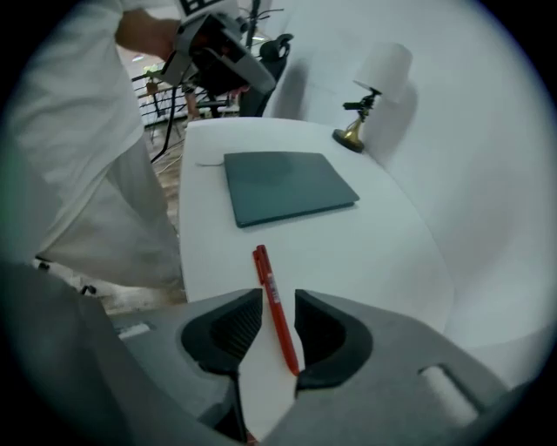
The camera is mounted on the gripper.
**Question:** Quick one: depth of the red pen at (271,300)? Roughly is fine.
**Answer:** ~122 millimeters

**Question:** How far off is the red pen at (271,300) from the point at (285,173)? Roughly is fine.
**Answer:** ~193 millimeters

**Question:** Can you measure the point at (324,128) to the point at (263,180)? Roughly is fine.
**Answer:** ~471 millimeters

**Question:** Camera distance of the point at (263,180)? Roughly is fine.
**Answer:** ~201 millimeters

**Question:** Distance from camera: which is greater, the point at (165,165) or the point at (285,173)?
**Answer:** the point at (165,165)

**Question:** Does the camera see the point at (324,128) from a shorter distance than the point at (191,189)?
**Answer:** nope

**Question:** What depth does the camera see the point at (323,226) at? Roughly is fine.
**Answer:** ~198 millimeters

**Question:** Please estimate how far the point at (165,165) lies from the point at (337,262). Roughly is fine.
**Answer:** ~2103 millimeters

